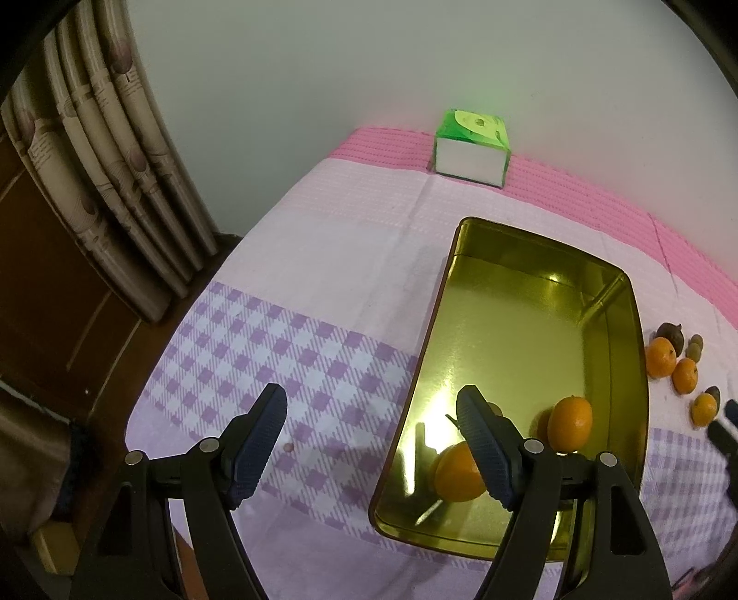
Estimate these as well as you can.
Query: Compute the depth of the point at (604, 284) in camera coordinates.
(A) 11.4 centimeters
(B) 3.7 centimeters
(C) 19.9 centimeters
(D) 6.5 centimeters
Result: C
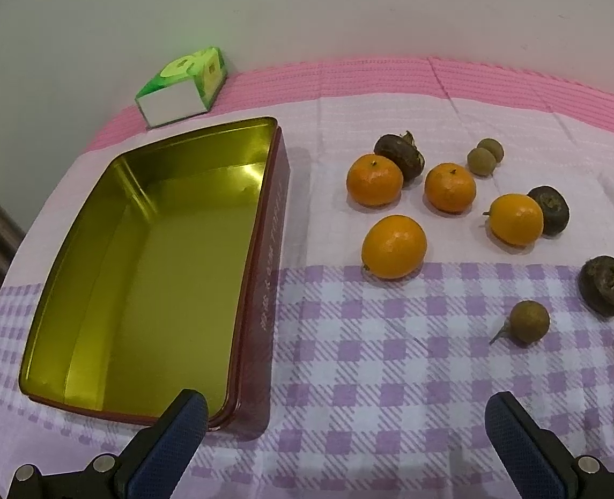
Query: Compute the depth of the point at (415, 49) in camera coordinates.
(A) 21.3 centimeters
(B) 41.8 centimeters
(C) 82.2 centimeters
Result: B
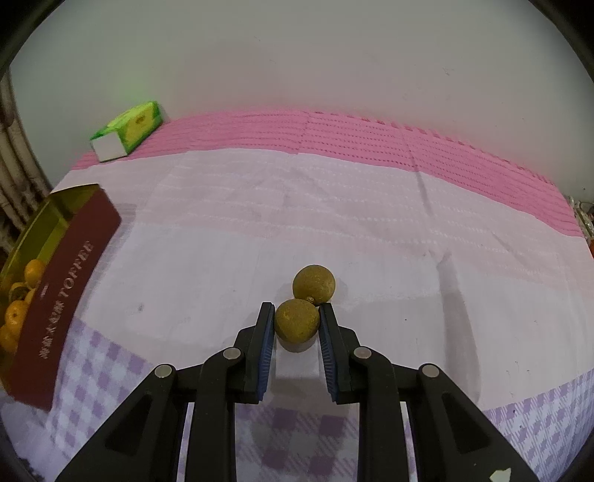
Query: Compute the depth of the point at (303, 375) in camera coordinates.
(A) 11.7 centimeters
(B) 6.2 centimeters
Result: A
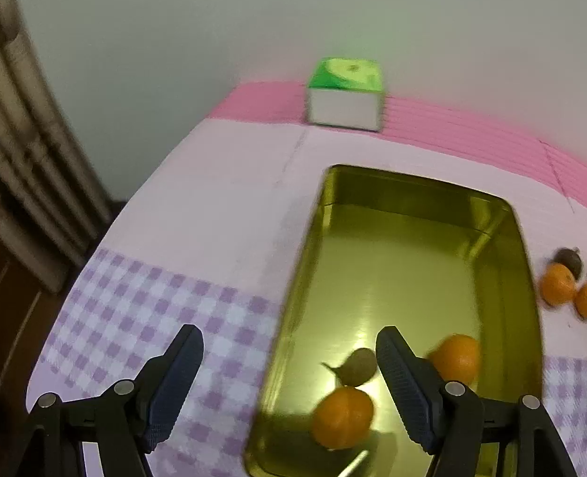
Query: Compute the depth of the point at (424, 50) in camera coordinates.
(A) 34.0 centimeters
(B) 102.9 centimeters
(C) 71.2 centimeters
(D) 49.2 centimeters
Result: A
